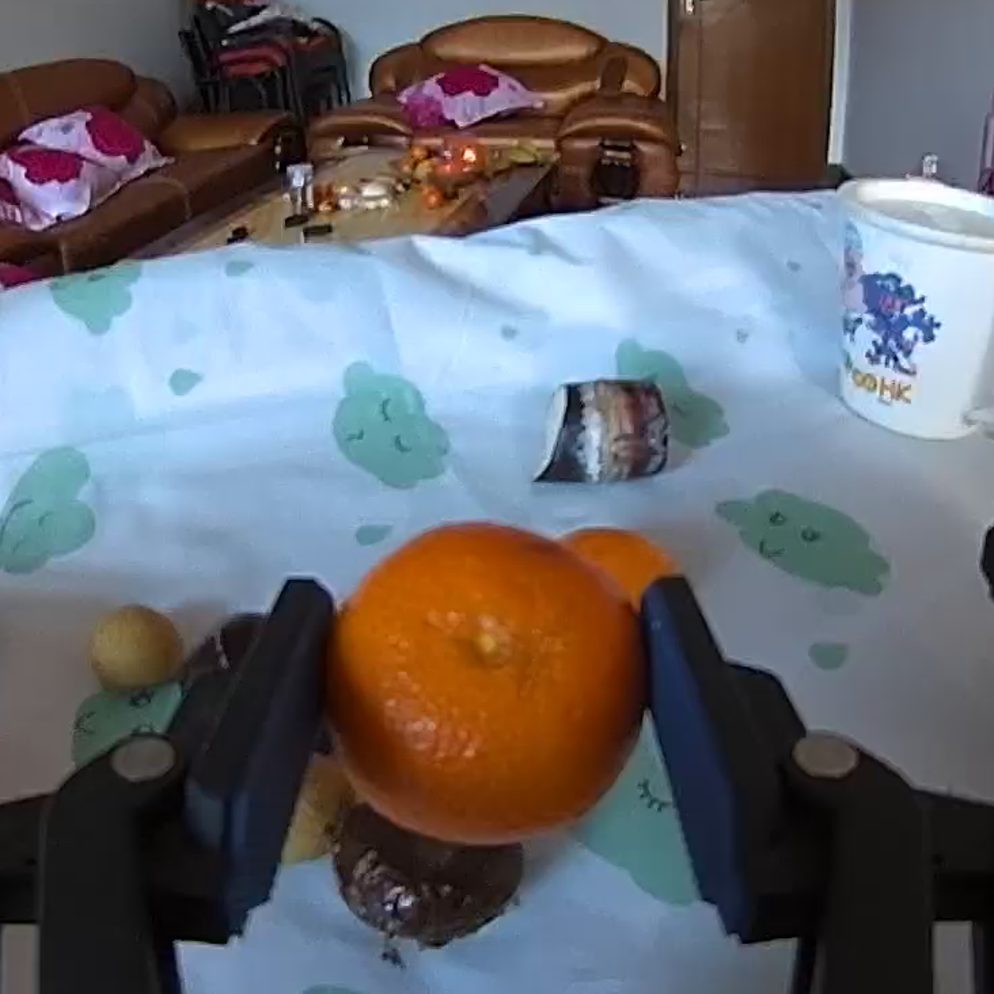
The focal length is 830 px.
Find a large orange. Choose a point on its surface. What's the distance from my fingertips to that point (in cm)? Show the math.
Where the fingertips would meet: at (484, 606), depth ≈ 13.1 cm
Large orange: at (482, 659), depth ≈ 9.8 cm
Ahead = object depth − fingertip depth = 9.8 − 13.1 = -3.3 cm
Right of the fingertips ≈ 0.0 cm
Down from the fingertips ≈ -0.2 cm
Total distance = √(ahead² + right² + down²) = √((-3.3)² + 0.0² + (-0.2)²) = 3.3 cm
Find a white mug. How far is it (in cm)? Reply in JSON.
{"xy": [943, 285], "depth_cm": 29.0}
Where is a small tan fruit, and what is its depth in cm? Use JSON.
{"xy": [136, 647], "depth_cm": 20.8}
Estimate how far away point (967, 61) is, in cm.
245.0
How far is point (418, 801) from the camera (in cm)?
9.5
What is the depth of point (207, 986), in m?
0.133
